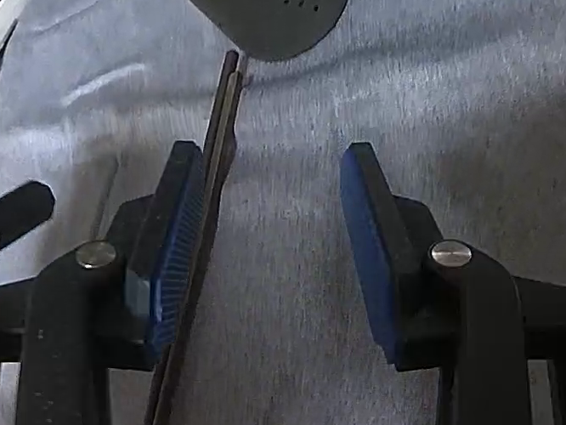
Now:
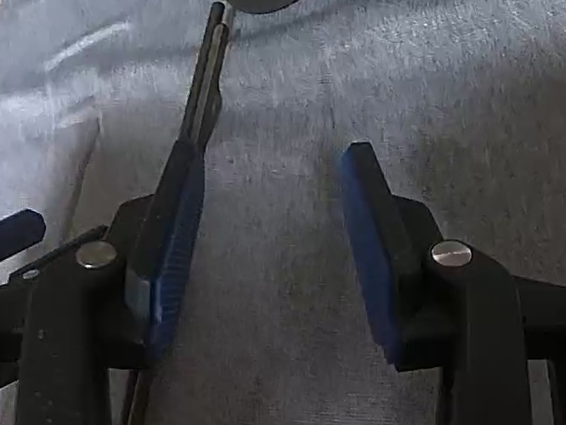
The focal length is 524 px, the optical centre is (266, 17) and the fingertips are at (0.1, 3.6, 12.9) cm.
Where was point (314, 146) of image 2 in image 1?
[323, 189]
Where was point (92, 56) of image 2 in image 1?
[108, 95]
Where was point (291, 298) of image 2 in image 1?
[302, 328]
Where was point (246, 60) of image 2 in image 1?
[260, 107]
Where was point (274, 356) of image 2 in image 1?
[286, 379]
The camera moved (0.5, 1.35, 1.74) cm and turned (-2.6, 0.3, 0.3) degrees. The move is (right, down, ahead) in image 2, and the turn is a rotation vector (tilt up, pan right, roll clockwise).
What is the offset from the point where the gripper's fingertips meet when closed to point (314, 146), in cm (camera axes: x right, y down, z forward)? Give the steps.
Same point in image 1: (323, 189)
Lens distortion: too large to triangulate
Depth ≈ 20.6 cm
Right of the camera = (x − centre x) × depth ÷ focal length = (314 − 266) × 20.6 ÷ 524 = 1.9 cm
Down from the camera = (y − centre y) × depth ÷ focal length = (146 − 17) × 20.6 ÷ 524 = 5.1 cm
Offset = (right, down, depth) − fingertips = (1.9, 5.1, 20.6) − (0.1, 3.6, 12.9) = (1.8, 1.5, 7.7) cm
Between the fingers? no
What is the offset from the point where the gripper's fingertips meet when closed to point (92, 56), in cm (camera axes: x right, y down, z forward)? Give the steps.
Same point in image 1: (108, 95)
Lens distortion: too large to triangulate
Depth ≈ 34.5 cm
Right of the camera ≈ -12.0 cm
Down from the camera ≈ 2.7 cm
Offset = (right, down, depth) − fingertips = (-12.0, 2.7, 34.5) − (0.1, 3.6, 12.9) = (-12.1, -0.9, 21.6) cm
Between the fingers? no
